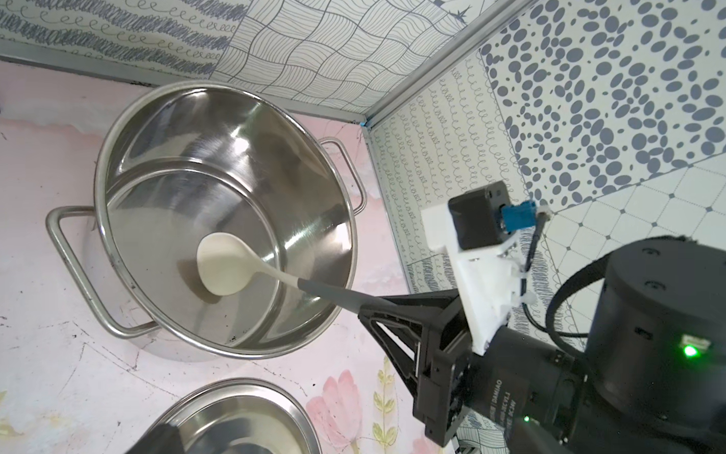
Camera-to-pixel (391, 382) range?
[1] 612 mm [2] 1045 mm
1
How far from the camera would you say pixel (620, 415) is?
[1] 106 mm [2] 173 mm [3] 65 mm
2
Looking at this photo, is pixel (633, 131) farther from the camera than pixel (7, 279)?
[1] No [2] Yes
2
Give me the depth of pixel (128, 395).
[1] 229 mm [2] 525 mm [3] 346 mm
3
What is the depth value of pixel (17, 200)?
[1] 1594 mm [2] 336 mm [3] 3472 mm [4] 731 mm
2
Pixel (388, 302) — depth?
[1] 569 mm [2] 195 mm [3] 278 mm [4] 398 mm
3
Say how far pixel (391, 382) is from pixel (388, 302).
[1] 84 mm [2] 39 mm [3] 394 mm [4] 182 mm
3
